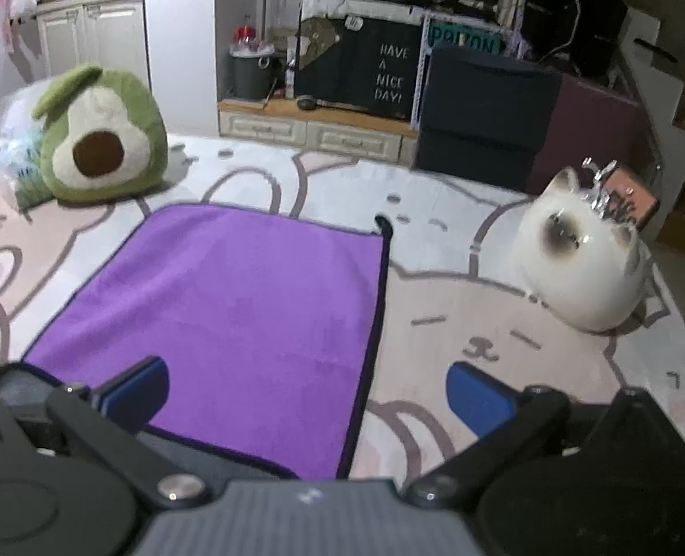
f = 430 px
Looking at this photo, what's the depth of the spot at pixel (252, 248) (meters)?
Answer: 0.443
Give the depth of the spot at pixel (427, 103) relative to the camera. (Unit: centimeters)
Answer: 109.2
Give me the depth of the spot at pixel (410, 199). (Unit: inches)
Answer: 22.0
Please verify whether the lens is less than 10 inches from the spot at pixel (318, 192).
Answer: No.
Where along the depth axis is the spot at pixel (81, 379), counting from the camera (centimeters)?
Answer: 29.8
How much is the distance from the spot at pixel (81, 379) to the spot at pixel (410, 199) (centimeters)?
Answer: 44.1
